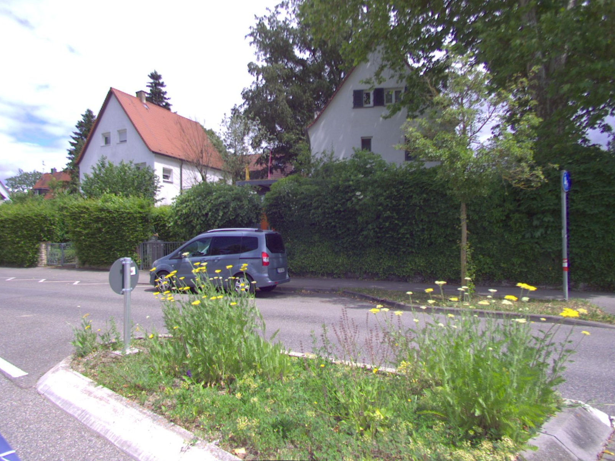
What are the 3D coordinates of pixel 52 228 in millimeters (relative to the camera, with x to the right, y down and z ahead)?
(-12986, -83, 18657)

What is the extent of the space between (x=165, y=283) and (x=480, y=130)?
8.63 metres

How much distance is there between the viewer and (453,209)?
1112 cm

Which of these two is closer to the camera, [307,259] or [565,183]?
[565,183]

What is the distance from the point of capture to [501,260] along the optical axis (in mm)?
10942

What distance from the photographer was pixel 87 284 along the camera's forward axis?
1315 centimetres

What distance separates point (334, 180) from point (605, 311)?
23.8 feet

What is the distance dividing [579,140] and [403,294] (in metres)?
6.67

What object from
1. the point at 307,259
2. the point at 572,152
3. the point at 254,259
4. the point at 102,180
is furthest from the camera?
the point at 102,180

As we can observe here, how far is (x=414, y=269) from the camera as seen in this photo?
1177 centimetres

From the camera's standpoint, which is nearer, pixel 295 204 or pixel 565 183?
pixel 565 183

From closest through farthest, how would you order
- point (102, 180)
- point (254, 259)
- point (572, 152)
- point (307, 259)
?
1. point (254, 259)
2. point (572, 152)
3. point (307, 259)
4. point (102, 180)

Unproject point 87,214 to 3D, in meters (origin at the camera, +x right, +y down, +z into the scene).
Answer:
(-10.12, -0.72, 16.92)

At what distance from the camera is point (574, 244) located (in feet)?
33.3

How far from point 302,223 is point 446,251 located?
451 centimetres

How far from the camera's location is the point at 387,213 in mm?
11670

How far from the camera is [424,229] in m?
11.6

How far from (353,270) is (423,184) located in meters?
3.34

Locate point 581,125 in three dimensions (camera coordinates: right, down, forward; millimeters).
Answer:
(7335, -2742, 10865)

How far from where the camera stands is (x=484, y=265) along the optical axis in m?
11.0

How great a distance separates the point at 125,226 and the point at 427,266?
12.3 meters

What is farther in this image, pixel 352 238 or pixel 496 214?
pixel 352 238

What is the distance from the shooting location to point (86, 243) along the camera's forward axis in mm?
16650
